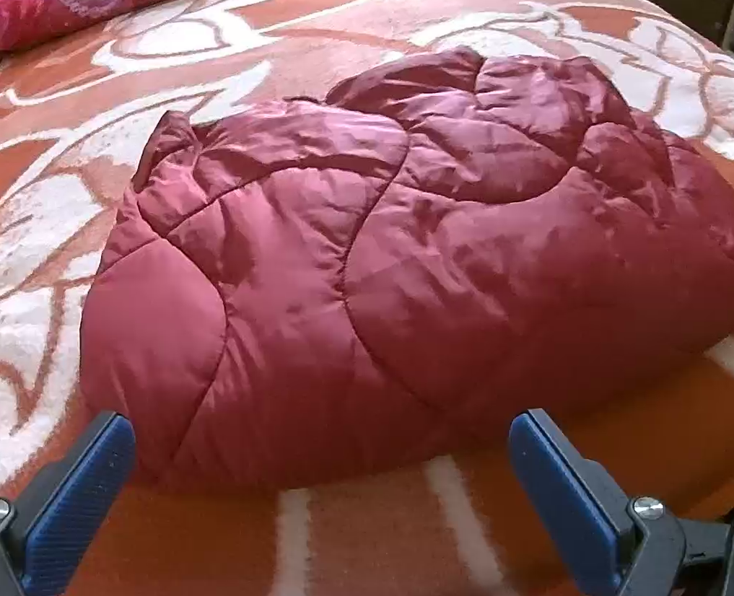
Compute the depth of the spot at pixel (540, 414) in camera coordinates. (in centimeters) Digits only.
10.4

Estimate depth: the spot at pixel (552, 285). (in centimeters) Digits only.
20.9

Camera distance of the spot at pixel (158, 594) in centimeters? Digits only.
21.2

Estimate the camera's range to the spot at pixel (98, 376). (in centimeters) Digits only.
18.8

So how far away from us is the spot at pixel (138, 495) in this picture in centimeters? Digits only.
23.8

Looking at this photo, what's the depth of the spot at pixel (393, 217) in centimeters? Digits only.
23.4

